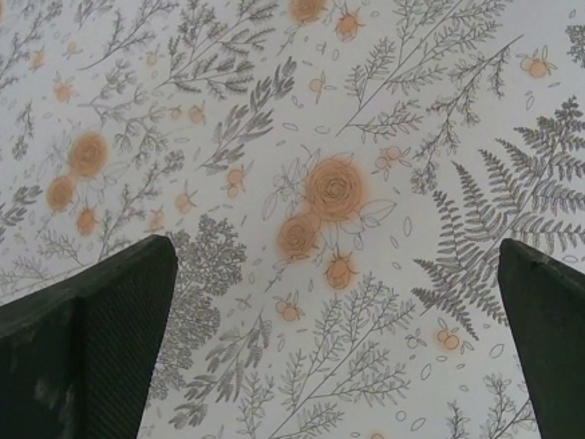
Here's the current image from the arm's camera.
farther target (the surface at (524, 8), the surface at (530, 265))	surface at (524, 8)
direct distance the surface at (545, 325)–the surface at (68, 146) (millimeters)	431
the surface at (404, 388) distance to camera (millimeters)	334
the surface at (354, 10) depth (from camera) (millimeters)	367
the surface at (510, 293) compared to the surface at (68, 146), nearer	surface at (510, 293)
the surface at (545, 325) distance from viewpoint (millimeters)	117
